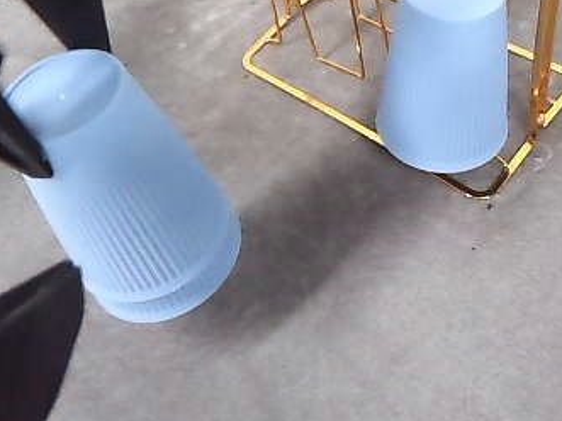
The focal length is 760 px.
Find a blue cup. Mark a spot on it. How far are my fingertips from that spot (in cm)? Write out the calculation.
Where the fingertips would meet: pixel (369, 283), depth: about 12.3 cm
Blue cup: pixel (136, 211), depth: about 34.3 cm
Forward = object depth - fingertip depth = 34.3 - 12.3 = 22.0 cm
Right of the fingertips: about -10.2 cm
Down from the fingertips: about 2.0 cm
Total distance = sqrt(forward^2 + right^2 + down^2) = sqrt(22.0^2 + (-10.2)^2 + 2.0^2) = 24.3 cm
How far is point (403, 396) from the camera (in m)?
0.41
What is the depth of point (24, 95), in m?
0.32
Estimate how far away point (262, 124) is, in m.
0.55
